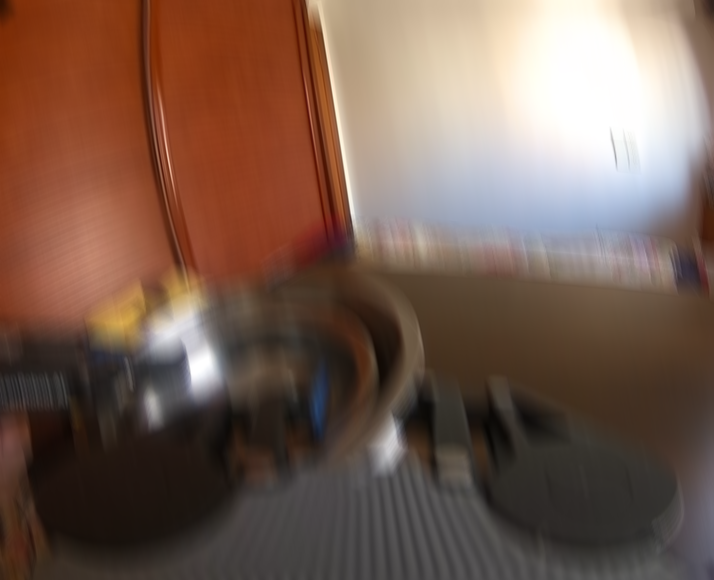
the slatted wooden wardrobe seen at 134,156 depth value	68.2 centimetres
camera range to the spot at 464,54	154.1 centimetres
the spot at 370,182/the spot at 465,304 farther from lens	the spot at 370,182
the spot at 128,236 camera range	71.1 centimetres
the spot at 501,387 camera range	22.3 centimetres
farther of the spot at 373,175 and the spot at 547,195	the spot at 373,175
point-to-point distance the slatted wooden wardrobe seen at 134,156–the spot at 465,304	88.1 centimetres
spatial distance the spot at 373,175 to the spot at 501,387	219.8 centimetres
